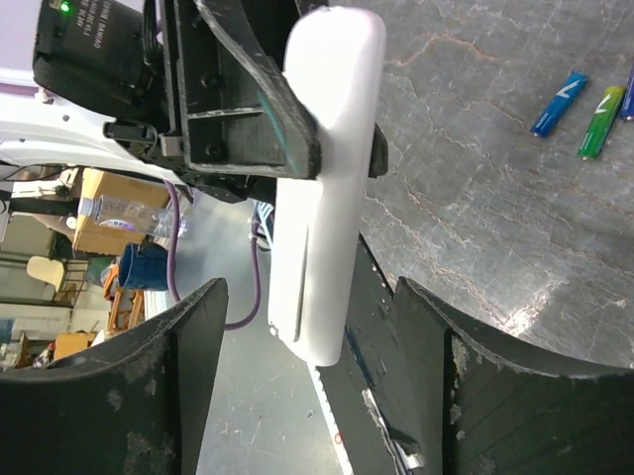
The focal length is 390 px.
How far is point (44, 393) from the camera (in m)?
0.05
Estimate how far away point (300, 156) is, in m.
0.12
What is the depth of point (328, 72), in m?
0.12
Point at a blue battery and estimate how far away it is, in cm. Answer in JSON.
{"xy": [573, 86], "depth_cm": 24.1}
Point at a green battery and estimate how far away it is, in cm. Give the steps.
Pixel: (608, 108)
Edge pixels: (585, 159), (617, 86)
Size in pixels = sqrt((617 - 585)^2 + (159 - 86)^2) = 80 px
Real size ≈ 4.4 cm
Distance = focal length * real size / size in pixels = 390 * 4.4 / 80 = 21.5 cm
